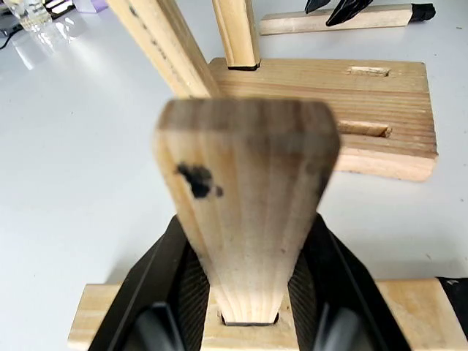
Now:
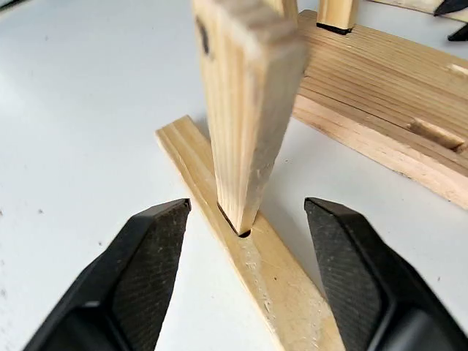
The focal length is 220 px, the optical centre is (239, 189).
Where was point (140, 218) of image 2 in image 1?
on the gripper
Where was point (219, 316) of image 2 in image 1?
out of view
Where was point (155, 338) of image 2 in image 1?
on the gripper
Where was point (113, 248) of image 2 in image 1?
on the gripper
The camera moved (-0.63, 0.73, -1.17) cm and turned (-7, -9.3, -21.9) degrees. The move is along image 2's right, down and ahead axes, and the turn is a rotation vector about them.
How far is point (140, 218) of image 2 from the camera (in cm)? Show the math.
In image 1: it moves with the camera, so can't triangulate
Depth: about 7.1 cm
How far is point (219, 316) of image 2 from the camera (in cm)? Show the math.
In image 1: out of view, so can't triangulate
Depth: about 13.3 cm
